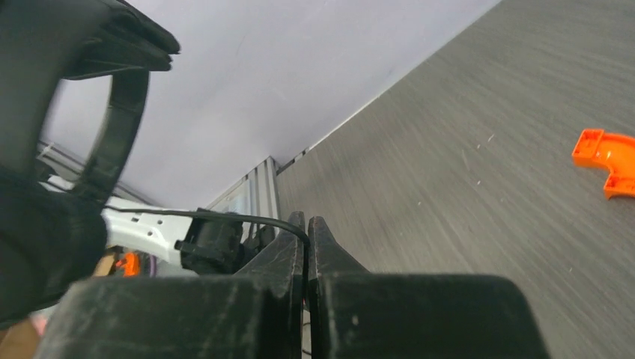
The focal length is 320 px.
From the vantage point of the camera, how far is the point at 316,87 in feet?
2.191

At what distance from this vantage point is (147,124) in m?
0.652

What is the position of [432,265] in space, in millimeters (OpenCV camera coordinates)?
(130, 90, 353)

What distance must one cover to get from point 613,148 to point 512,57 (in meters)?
0.216

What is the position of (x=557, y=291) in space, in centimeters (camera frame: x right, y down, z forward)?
(20.5, 9.1, 26.9)

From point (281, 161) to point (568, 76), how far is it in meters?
0.543

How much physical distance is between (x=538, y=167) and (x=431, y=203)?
0.117 meters

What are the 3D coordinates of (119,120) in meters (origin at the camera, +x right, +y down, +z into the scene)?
(-0.139, -0.046, 0.230)

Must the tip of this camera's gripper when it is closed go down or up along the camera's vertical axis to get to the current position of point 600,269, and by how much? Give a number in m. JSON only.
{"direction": "down", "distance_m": 0.052}

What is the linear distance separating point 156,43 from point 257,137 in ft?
1.699

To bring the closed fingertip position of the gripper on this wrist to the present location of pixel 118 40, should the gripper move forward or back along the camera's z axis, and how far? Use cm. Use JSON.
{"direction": "forward", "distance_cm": 3.6}

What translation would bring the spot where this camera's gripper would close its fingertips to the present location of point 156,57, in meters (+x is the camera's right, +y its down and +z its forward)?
(-0.095, -0.097, 0.050)

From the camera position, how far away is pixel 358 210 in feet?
1.550

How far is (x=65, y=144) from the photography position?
0.647 meters

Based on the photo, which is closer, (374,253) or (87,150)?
(374,253)

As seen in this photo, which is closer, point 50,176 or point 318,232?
point 318,232

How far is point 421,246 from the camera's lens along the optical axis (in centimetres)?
37.4

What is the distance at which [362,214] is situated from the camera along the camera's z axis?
464 mm

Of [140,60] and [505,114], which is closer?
[140,60]

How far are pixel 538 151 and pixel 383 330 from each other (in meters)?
0.401

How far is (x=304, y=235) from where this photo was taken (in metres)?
0.113

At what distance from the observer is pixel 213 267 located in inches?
16.53

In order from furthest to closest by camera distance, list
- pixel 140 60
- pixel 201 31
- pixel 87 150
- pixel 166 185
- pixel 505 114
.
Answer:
pixel 166 185, pixel 87 150, pixel 201 31, pixel 505 114, pixel 140 60

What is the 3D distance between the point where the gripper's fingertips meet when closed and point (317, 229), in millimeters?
28

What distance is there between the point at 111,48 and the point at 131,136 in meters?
0.068

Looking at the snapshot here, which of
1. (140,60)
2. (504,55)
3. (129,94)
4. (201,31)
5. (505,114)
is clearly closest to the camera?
(140,60)

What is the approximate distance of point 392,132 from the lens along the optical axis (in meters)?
0.524
